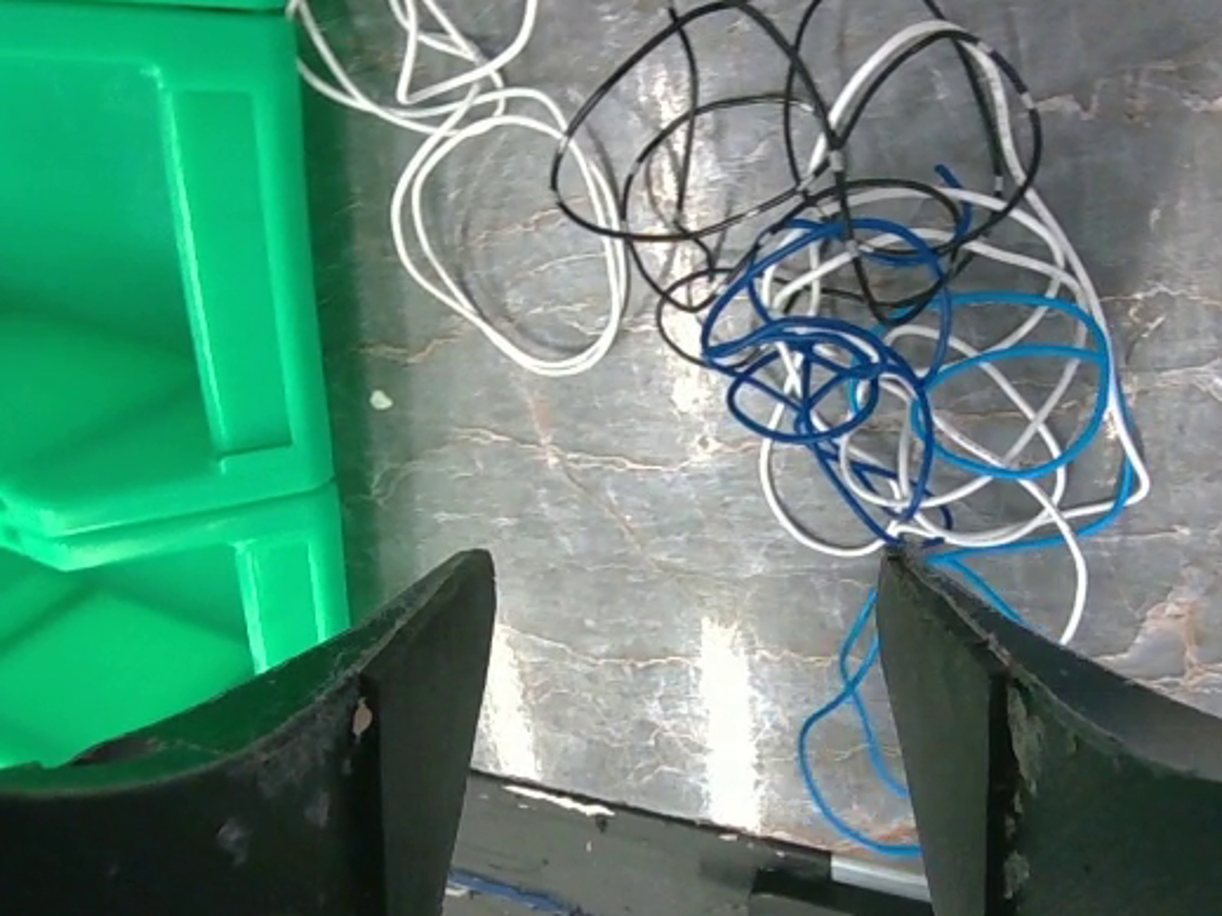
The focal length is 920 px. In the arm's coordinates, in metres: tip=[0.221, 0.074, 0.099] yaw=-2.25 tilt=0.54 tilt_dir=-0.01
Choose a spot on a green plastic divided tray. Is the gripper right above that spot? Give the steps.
Green plastic divided tray: pixel (78, 653)
Spot straight below the gripper: (802, 393)
Gap right in the image ≈ -0.262 m
Gap up in the image ≈ -0.131 m
Image right, in the arm's axes = (cos(yaw), sin(yaw)) = (cos(-2.25), sin(-2.25)) = (-0.628, -0.778)
Image up, in the arm's axes = (-sin(yaw), cos(yaw)) = (0.778, -0.628)
Move = gap right × image right + gap up × image up = -0.262 × (-0.628, -0.778) + (-0.131) × (0.778, -0.628) = (0.063, 0.286) m
New position = tip + move = (0.221, 0.074) + (0.063, 0.286) = (0.284, 0.360) m
Distance to move = √(0.063² + 0.286²) = 0.293 m
Lined up (within 0.02 m)? 0.293 ≥ 0.02, so no
